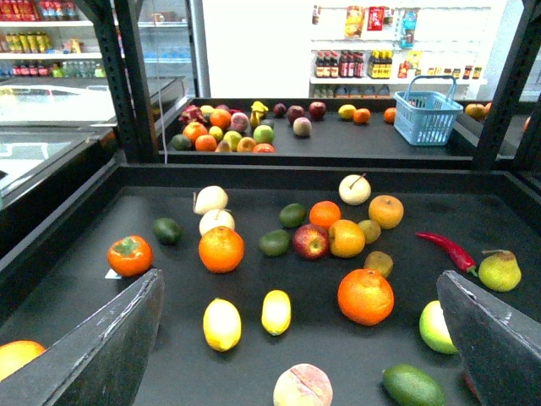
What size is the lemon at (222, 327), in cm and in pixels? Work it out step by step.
Real size ≈ 8.4 cm
Edge pixels: (222, 299), (222, 351)
Size in the image = 351 - 299 = 52 px
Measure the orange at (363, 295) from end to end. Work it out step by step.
Real size ≈ 9.7 cm
Edge pixels: (345, 277), (385, 317)
Size in the image = sqrt((385 - 345)^2 + (317 - 277)^2) = 57 px
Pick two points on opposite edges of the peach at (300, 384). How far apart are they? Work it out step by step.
Real size ≈ 7.5 cm
Edge pixels: (275, 384), (330, 384)
Size in the image = 330 - 275 = 55 px
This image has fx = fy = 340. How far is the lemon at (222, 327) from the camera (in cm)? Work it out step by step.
Depth = focal length * real size / size in the image = 340 * 8.4 / 52 = 54.9 cm
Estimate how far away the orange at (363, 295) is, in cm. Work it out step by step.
Depth = focal length * real size / size in the image = 340 * 9.7 / 57 = 57.9 cm
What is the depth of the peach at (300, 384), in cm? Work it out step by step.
Depth = focal length * real size / size in the image = 340 * 7.5 / 55 = 46.4 cm
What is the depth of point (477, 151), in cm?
104.1
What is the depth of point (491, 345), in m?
0.079
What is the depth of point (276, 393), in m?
0.461
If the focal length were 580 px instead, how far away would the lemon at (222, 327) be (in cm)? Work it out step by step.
Depth = focal length * real size / size in the image = 580 * 8.4 / 52 = 93.7 cm
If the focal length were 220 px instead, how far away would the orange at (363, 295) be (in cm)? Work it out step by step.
Depth = focal length * real size / size in the image = 220 * 9.7 / 57 = 37.4 cm
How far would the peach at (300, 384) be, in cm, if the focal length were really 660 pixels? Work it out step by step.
Depth = focal length * real size / size in the image = 660 * 7.5 / 55 = 90.0 cm
